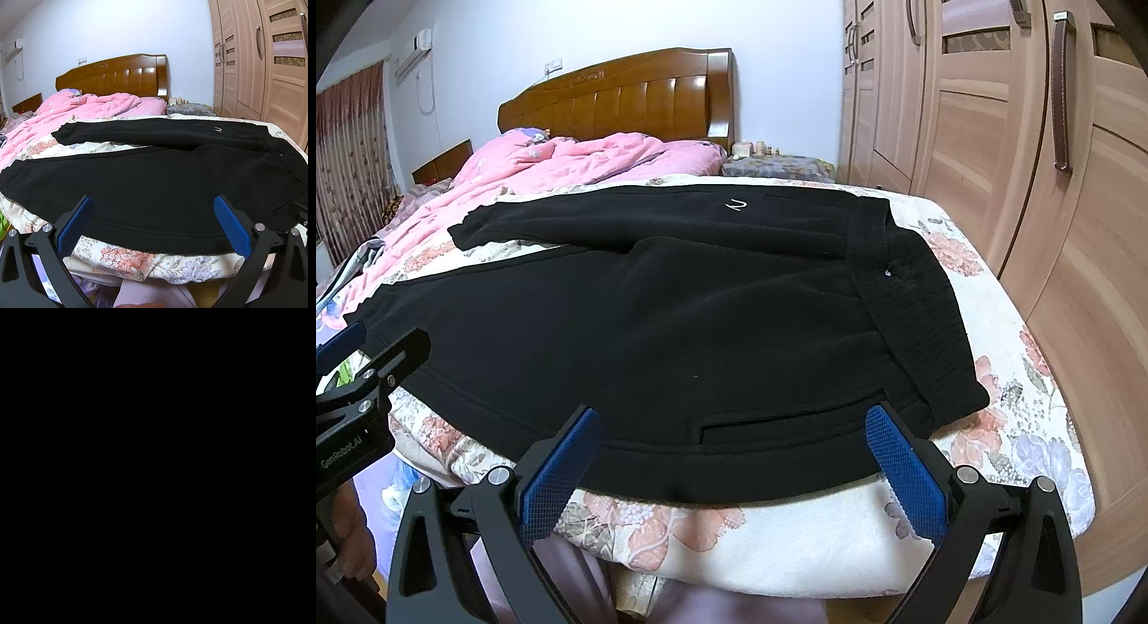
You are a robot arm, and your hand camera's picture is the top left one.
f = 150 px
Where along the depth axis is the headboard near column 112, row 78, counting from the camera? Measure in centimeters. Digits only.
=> 165.1
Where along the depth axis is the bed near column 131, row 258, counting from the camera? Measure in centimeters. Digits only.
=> 15.7
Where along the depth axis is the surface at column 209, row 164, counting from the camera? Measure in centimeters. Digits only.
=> 28.6
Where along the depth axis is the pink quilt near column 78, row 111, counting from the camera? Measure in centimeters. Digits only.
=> 104.5
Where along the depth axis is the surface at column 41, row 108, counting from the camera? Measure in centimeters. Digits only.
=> 132.6
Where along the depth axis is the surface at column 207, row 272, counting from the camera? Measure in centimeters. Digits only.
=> 13.1
